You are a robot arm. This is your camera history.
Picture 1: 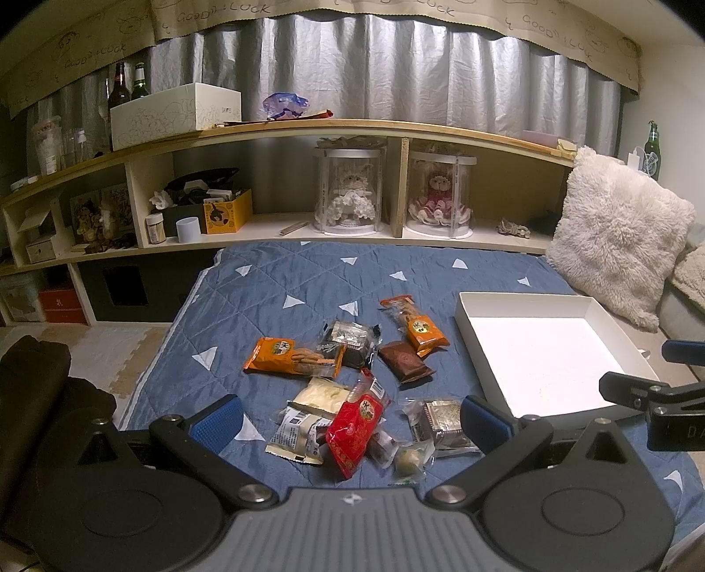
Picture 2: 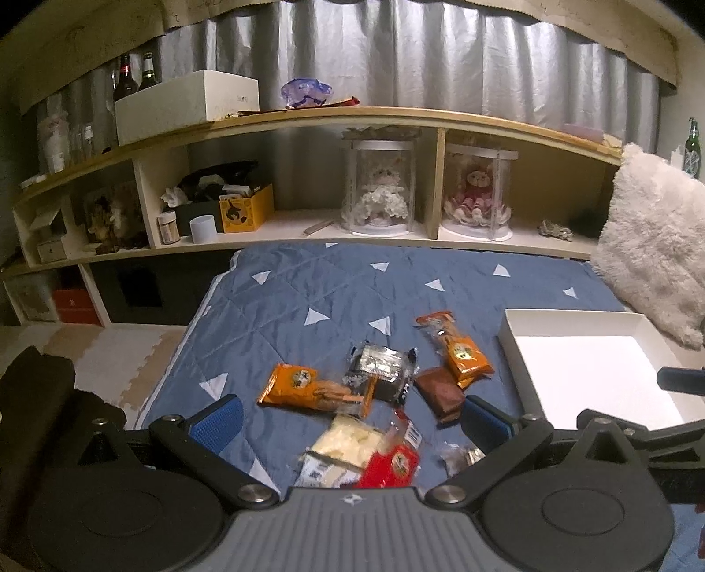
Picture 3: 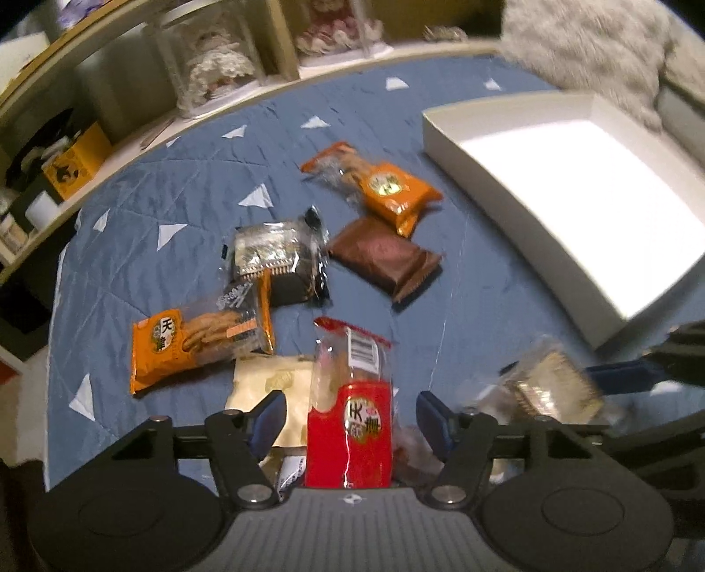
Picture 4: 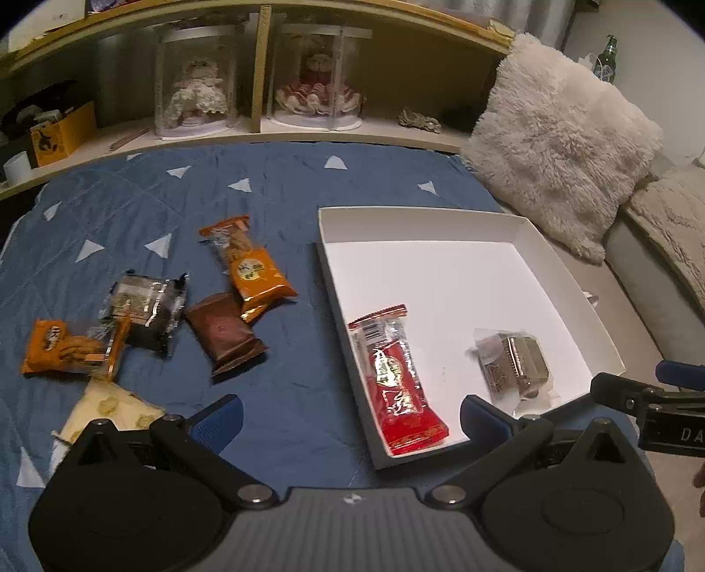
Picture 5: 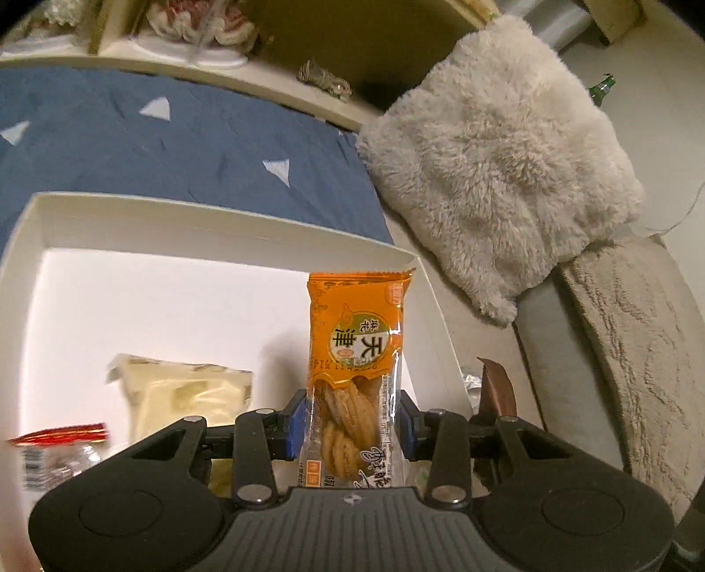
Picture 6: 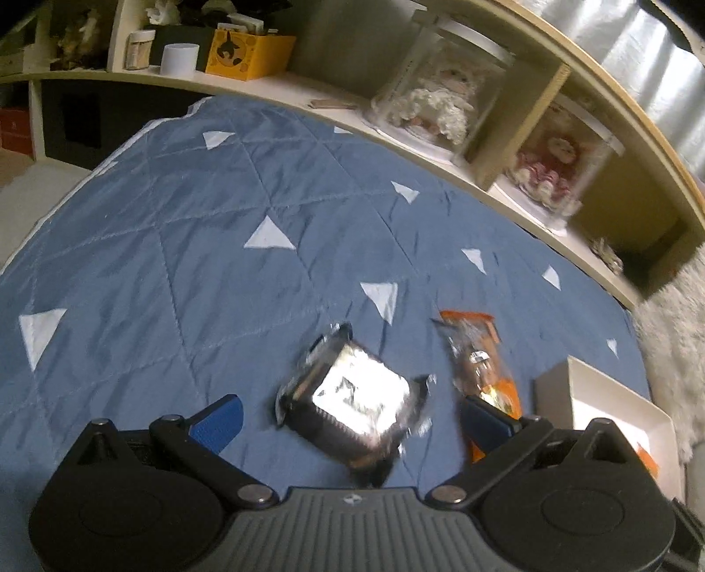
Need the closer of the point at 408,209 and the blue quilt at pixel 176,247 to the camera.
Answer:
the blue quilt at pixel 176,247
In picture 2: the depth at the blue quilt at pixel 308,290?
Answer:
55.1cm
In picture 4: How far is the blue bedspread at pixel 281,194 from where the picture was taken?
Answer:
42.4cm
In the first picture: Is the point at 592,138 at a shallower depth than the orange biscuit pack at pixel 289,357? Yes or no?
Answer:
no
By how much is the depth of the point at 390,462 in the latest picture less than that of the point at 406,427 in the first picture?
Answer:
19.9cm
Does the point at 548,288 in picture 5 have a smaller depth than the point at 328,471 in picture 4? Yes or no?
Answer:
no
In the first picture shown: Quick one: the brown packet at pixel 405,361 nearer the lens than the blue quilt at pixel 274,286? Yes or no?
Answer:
yes
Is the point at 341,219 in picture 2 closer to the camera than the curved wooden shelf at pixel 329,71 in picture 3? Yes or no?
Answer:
no
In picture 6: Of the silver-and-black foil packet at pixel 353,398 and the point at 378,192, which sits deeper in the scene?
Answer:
the point at 378,192
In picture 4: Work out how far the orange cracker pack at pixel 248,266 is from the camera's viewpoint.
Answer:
31.0cm
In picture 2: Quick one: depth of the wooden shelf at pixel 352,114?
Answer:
55.1cm
